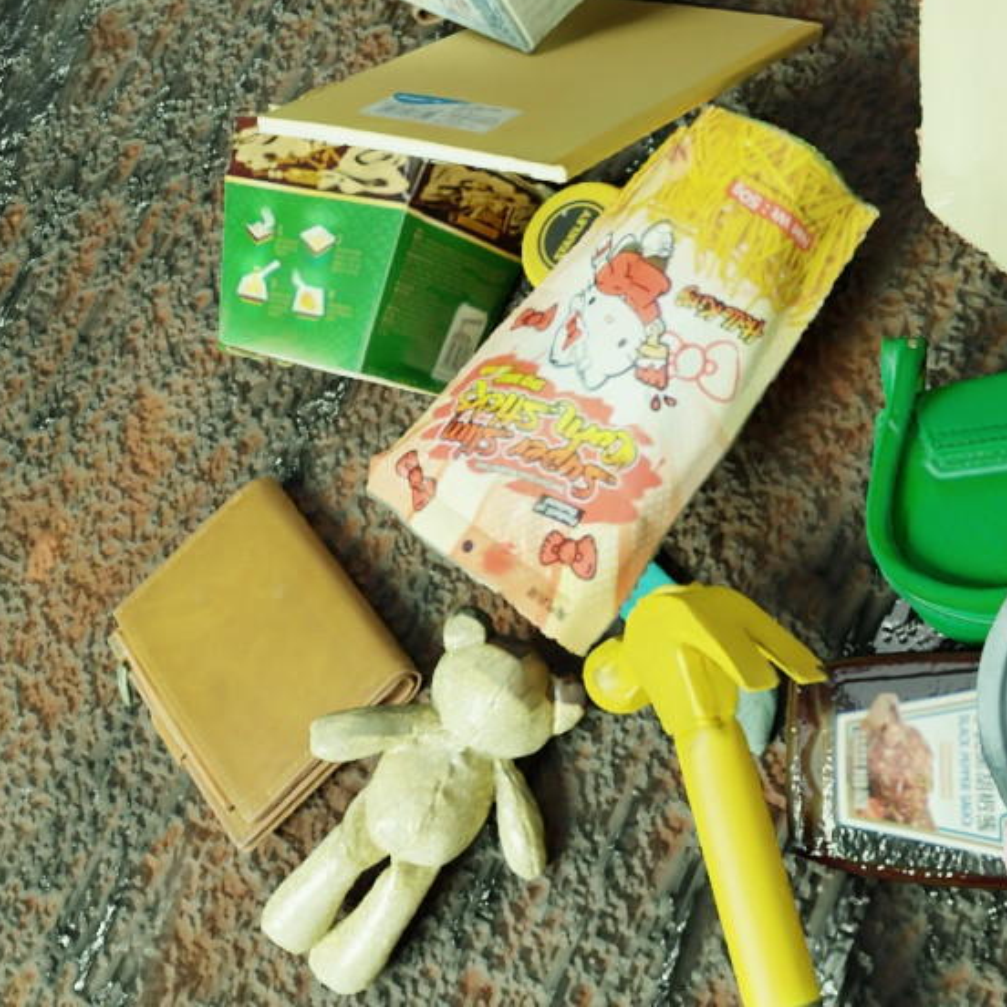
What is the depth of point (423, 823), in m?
0.619
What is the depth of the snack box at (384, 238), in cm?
73.1
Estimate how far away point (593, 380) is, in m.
0.621
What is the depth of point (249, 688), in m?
0.702
